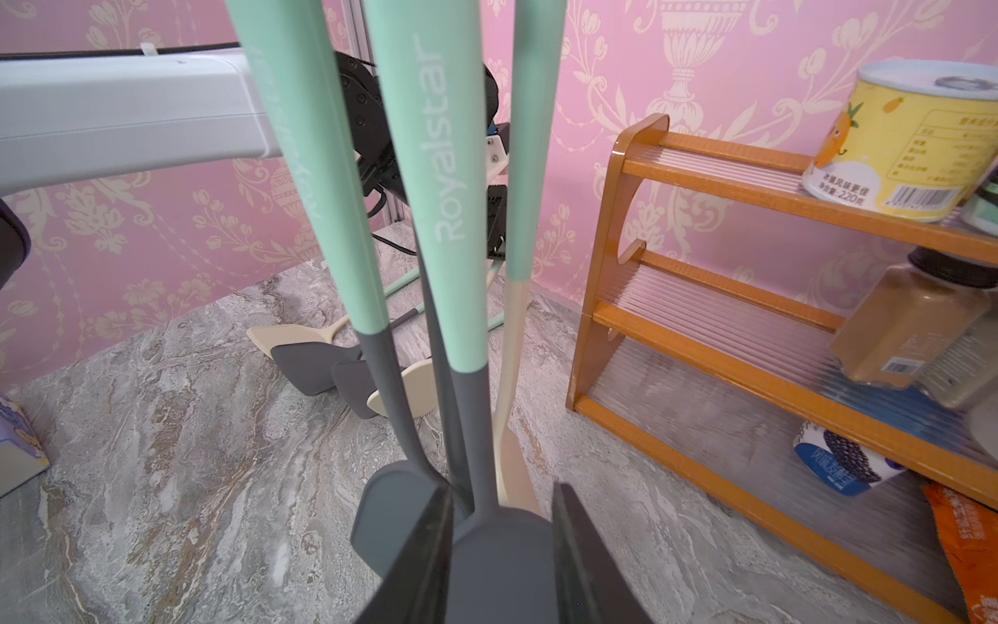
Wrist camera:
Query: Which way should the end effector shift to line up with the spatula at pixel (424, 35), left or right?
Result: left
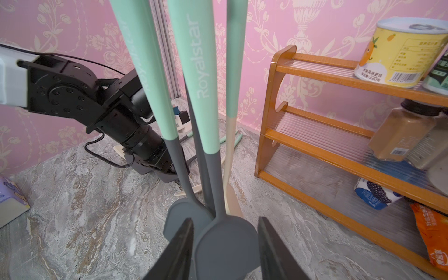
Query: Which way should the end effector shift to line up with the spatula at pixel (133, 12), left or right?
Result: left
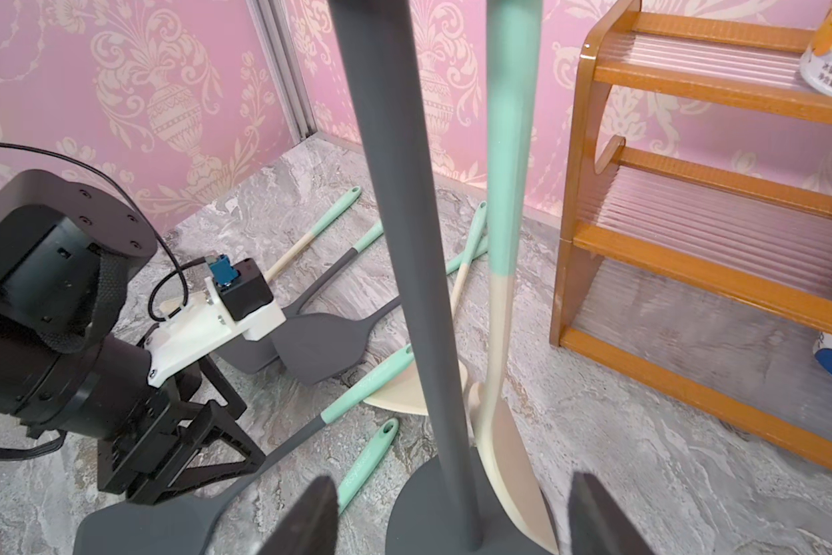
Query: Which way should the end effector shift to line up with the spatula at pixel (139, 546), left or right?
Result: left
